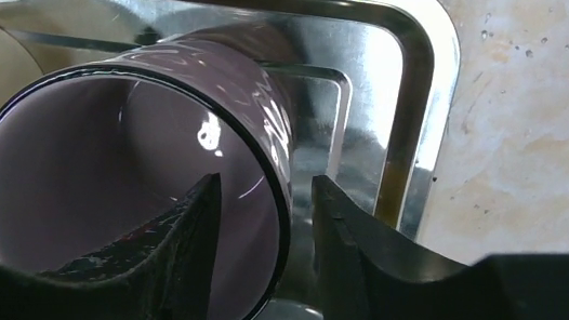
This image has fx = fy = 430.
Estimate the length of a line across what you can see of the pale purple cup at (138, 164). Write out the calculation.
Actual size ≈ 7.9 cm
Edge pixels: (1, 110), (289, 224)
Size in pixels = sqrt((289 - 1)^2 + (224 - 110)^2) = 310 px
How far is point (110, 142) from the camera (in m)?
0.180
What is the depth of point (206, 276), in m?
0.114
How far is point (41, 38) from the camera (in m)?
0.188
